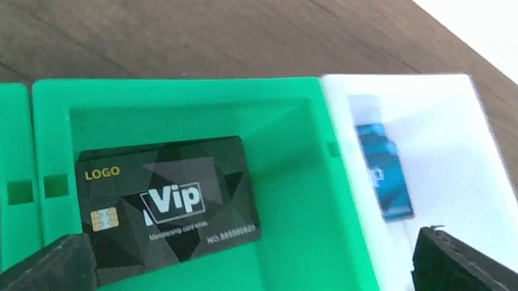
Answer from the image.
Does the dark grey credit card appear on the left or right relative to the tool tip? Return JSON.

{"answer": "left"}

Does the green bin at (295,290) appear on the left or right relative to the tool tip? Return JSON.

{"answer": "right"}

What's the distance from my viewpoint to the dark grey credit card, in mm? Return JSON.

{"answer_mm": 191}

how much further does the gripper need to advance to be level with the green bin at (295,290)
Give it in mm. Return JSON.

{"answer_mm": 71}

